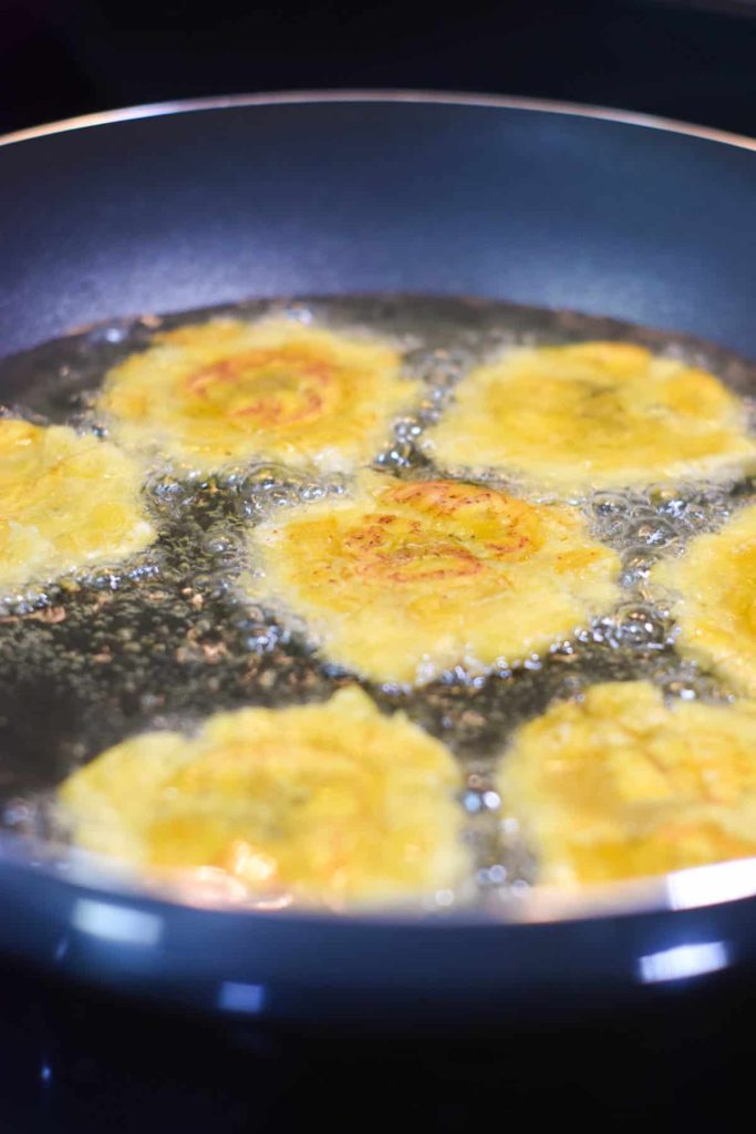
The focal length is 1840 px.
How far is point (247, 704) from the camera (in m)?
0.359
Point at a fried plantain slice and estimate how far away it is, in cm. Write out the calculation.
Pixel: (283, 803)
Edge pixels: (59, 793), (461, 810)
Size in pixels = √((461 - 59)² + (810 - 793)²) = 402 px
Actual size ≈ 7.2 cm
Depth = focal length · actual size / size in pixels = 1840 · 7.2 / 402 = 33.0 cm
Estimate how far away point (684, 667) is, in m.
0.370
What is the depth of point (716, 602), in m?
0.385
